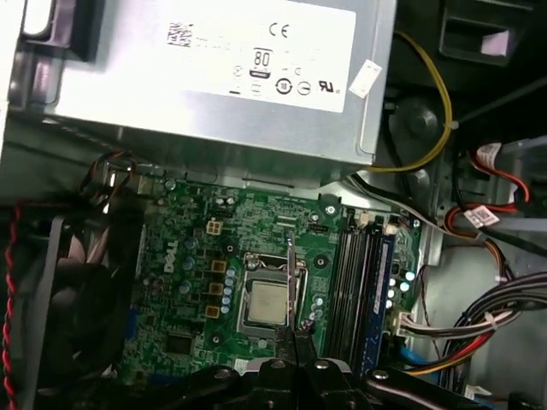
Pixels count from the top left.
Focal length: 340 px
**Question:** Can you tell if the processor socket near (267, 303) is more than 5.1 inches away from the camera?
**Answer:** Yes.

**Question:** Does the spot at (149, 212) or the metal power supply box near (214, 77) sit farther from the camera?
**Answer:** The spot at (149, 212).

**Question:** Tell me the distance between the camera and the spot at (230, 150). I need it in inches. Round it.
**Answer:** 6 inches.

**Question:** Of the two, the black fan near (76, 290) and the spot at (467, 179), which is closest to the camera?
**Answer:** The black fan near (76, 290).

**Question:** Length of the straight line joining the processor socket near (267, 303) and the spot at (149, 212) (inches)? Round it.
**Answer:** 5 inches.

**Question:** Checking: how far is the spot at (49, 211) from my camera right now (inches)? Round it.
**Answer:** 6 inches.

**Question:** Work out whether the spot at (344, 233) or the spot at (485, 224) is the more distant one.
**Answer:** The spot at (344, 233).

